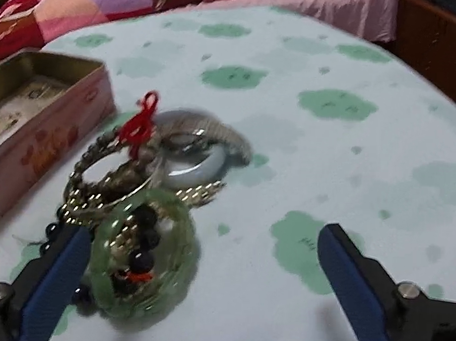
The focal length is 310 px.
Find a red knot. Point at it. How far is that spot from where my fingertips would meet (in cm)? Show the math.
Where the fingertips would meet: at (204, 228), depth ≈ 12.9 cm
Red knot: at (143, 120), depth ≈ 20.0 cm
Ahead = object depth - fingertip depth = 20.0 - 12.9 = 7.1 cm
Right of the fingertips ≈ -3.9 cm
Down from the fingertips ≈ -5.2 cm
Straight-line distance = sqrt(ahead^2 + right^2 + down^2) = sqrt(7.1^2 + (-3.9)^2 + (-5.2)^2) = 9.6 cm
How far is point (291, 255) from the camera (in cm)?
15.9
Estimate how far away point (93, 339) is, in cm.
12.8
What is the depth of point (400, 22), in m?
1.238
